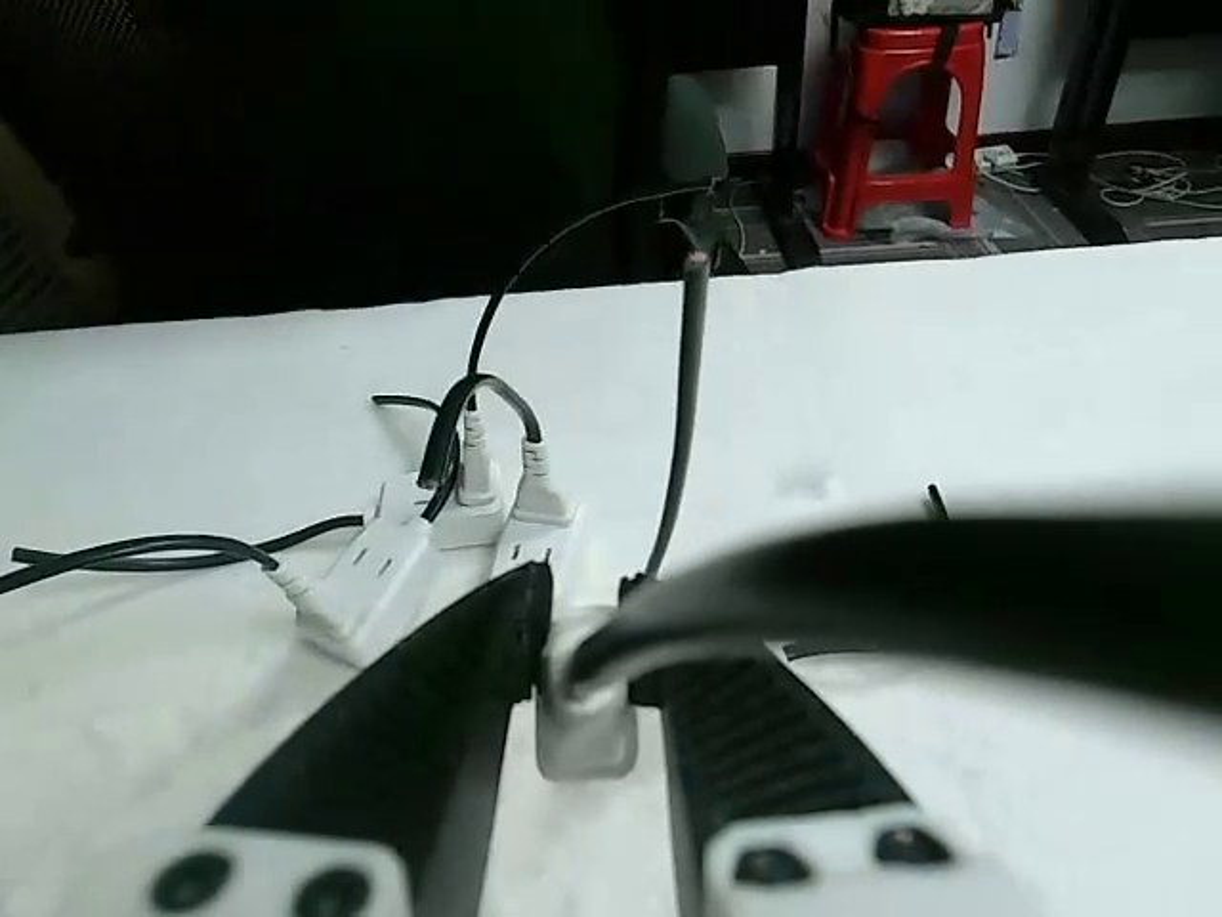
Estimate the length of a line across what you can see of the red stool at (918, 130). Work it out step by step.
Real size ~ 26.1 cm
Opposite edges: (820, 130), (976, 130)
Size in pixels = 976 - 820 = 156 px
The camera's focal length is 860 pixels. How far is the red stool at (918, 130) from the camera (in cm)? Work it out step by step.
Distance from the camera = focal length * real size / size in pixels = 860 * 26.1 / 156 = 143.9 cm
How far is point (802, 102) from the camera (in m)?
1.54
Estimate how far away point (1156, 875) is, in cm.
23.7
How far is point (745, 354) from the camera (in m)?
0.43
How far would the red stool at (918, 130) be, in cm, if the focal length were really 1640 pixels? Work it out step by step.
Distance from the camera = focal length * real size / size in pixels = 1640 * 26.1 / 156 = 274.4 cm
